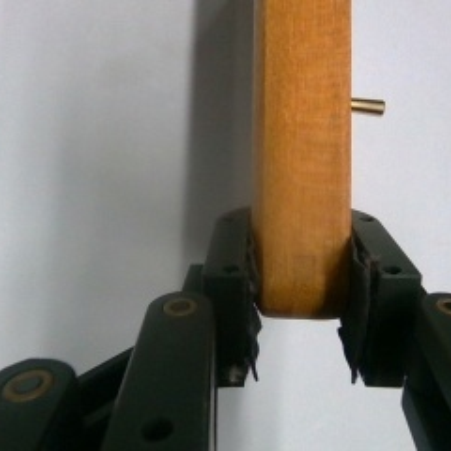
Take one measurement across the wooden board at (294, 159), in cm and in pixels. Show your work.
True size ≈ 2.1 cm
Edge pixels: (254, 159), (348, 159)
Apparent size = 348 - 254 = 94 px
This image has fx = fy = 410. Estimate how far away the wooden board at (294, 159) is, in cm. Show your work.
Distance = focal length * true size / apparent size = 410 * 2.1 / 94 = 9.2 cm
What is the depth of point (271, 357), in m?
0.207
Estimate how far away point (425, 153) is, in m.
0.307
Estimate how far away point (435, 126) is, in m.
0.316
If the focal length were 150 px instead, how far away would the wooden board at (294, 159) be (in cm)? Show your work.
Distance = focal length * true size / apparent size = 150 * 2.1 / 94 = 3.4 cm
